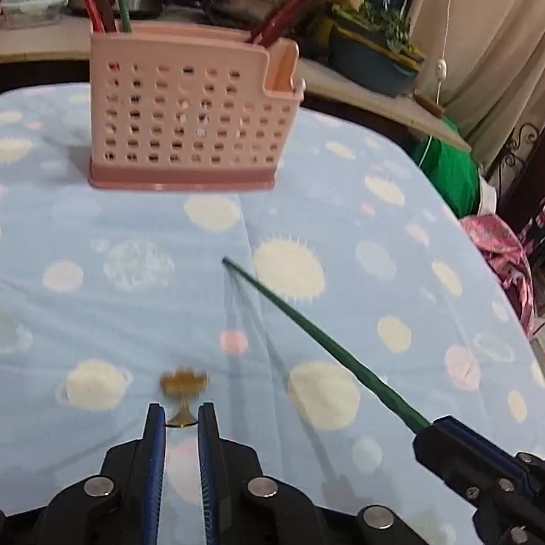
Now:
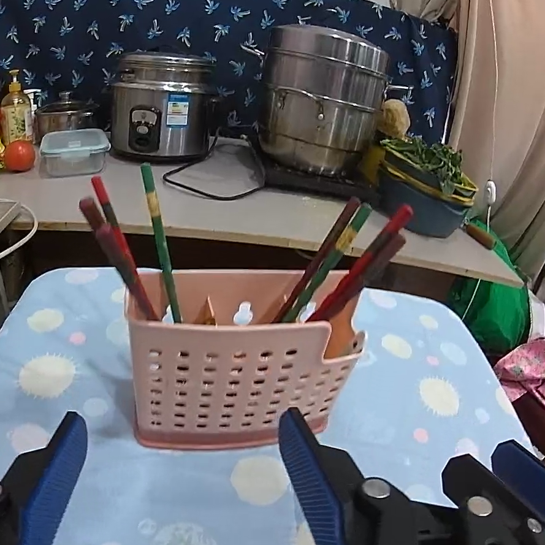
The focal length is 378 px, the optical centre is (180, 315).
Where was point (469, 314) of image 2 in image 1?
hidden
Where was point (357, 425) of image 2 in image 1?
[305, 187]
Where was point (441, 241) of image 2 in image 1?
[388, 98]
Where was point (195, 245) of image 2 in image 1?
hidden
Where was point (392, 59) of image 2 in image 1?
out of view
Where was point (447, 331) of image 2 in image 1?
[391, 154]
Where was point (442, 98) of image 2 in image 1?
out of view
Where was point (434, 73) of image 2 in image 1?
out of view
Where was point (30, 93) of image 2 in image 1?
out of view
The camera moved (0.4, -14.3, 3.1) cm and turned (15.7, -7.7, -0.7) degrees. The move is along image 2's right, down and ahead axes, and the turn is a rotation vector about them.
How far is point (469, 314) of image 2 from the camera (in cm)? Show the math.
In image 1: hidden, so can't triangulate
Depth by eye ≈ 79.7 cm
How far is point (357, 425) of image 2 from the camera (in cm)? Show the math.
In image 1: (305, 187)
Lens distortion: too large to triangulate
Depth by eye ≈ 34.6 cm
